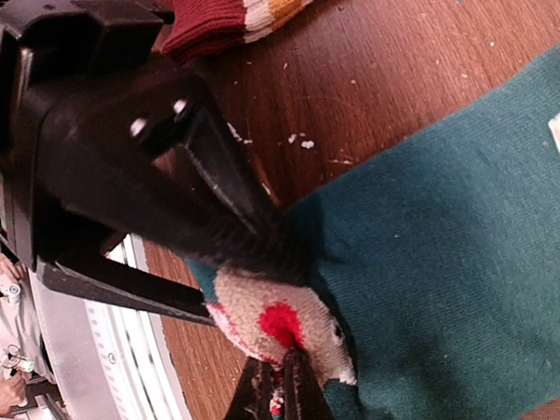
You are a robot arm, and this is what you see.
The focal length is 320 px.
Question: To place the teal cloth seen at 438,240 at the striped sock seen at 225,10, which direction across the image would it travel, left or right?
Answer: Left

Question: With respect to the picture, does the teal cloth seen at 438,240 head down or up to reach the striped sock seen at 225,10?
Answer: Up

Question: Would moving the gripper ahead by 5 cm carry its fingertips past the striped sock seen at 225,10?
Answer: No

